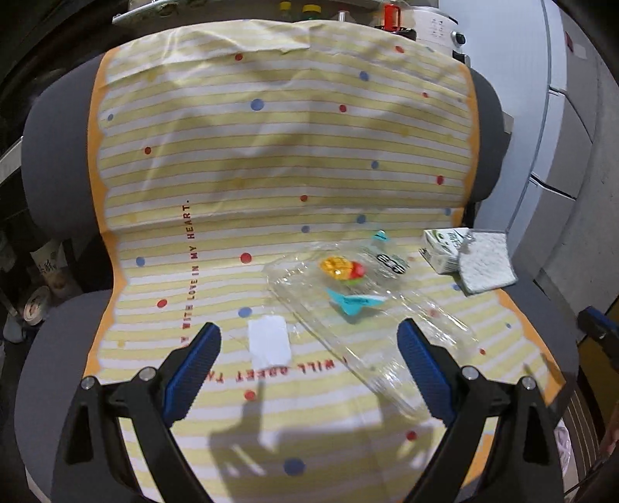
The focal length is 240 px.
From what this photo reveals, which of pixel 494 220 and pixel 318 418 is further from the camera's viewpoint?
pixel 494 220

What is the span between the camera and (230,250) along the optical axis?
311 mm

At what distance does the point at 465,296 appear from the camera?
0.286 meters

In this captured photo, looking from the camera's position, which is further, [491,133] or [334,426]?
[491,133]

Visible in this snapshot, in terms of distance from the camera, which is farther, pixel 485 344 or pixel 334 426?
pixel 485 344

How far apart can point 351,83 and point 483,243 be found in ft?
1.006

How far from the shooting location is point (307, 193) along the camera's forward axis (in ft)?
0.958

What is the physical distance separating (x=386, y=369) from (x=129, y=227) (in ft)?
1.151

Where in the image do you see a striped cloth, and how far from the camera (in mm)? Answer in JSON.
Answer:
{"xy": [271, 155], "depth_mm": 253}

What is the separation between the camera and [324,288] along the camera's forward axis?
0.287 metres

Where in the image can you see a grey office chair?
(58, 163)

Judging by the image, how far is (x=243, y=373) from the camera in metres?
0.189

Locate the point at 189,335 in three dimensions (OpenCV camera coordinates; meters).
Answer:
(-0.126, 0.078, 0.221)

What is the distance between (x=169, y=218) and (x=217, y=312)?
0.452 ft

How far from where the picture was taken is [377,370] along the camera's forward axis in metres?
0.198

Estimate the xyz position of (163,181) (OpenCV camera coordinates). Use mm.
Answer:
(-178, -97, 240)

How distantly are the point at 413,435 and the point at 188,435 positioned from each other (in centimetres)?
18.5

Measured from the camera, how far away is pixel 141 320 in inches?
9.14

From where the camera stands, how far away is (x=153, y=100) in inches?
7.38
